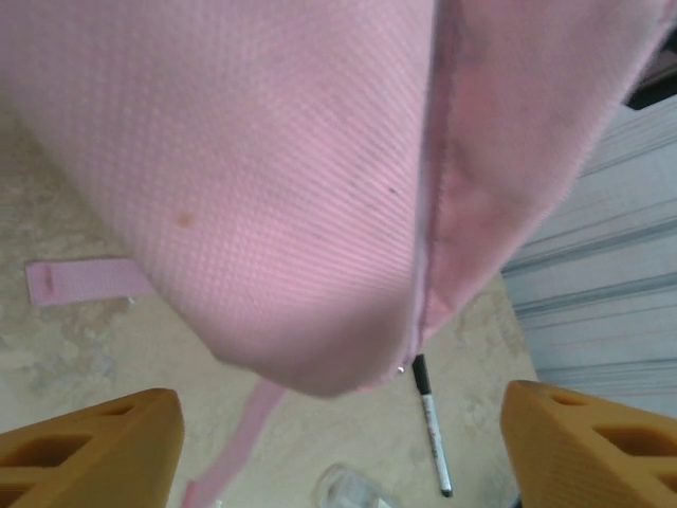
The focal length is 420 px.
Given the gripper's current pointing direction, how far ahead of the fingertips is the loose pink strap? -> about 15.7 centimeters
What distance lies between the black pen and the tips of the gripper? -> about 38.5 centimeters
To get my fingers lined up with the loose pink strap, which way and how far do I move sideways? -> left by 16.0 centimeters
